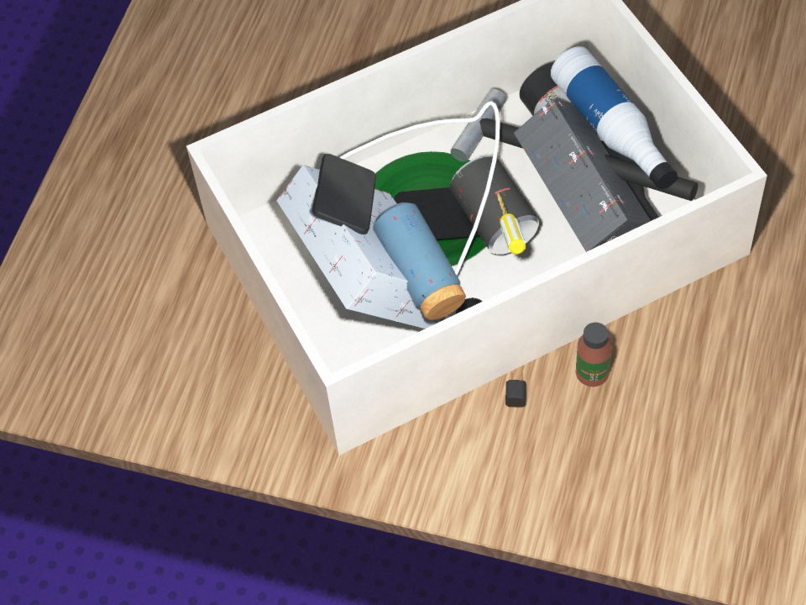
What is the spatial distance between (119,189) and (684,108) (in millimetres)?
770

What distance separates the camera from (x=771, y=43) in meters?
2.321

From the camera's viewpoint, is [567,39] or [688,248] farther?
[567,39]

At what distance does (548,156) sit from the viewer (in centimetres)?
209.2

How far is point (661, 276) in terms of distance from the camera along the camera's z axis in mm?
2055

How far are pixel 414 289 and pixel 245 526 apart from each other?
2.938ft

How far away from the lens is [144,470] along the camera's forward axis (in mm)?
2027

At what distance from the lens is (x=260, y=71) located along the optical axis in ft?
7.688

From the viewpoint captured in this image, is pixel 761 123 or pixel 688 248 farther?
pixel 761 123

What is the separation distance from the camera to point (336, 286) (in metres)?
1.941

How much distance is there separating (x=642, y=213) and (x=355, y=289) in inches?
16.03

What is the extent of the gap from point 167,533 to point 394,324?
789mm

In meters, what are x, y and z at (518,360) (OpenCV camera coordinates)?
(0.144, 0.072, 2.041)

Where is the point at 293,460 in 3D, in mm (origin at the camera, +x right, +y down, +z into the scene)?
(-134, 194, 2003)

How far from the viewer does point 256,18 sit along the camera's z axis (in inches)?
94.44

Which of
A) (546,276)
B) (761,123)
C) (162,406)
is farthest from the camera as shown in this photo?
(761,123)

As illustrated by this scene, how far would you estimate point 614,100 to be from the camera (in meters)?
2.078
